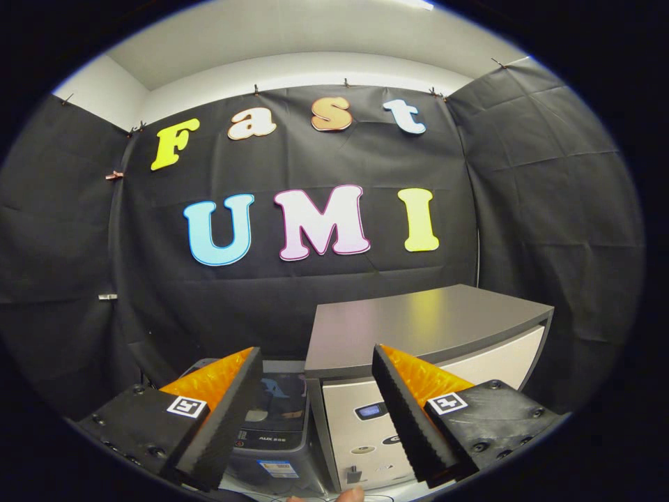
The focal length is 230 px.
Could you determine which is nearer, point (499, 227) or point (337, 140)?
point (499, 227)

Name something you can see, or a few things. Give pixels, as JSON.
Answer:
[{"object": "grey cabinet", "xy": [424, 328]}, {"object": "washer", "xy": [274, 435]}]

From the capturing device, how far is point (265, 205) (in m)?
0.881

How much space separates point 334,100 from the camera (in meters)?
0.957

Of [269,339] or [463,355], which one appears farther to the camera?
[269,339]

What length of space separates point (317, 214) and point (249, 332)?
0.623 metres

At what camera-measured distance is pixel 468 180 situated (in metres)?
0.952

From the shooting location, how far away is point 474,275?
3.020ft

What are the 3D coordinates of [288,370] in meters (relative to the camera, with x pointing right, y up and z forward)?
(-0.118, -0.368, 0.526)

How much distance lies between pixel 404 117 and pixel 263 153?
761 mm

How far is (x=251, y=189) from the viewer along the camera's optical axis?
881 millimetres

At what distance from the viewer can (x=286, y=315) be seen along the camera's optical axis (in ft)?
2.803

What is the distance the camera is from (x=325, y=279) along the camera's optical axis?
87.6 centimetres

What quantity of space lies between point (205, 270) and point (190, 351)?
1.522 ft

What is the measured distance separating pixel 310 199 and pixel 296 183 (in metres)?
0.104

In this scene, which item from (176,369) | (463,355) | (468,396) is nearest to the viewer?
(468,396)

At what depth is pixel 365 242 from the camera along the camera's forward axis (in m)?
0.895

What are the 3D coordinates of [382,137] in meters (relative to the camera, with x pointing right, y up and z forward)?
(0.235, 0.618, 0.947)
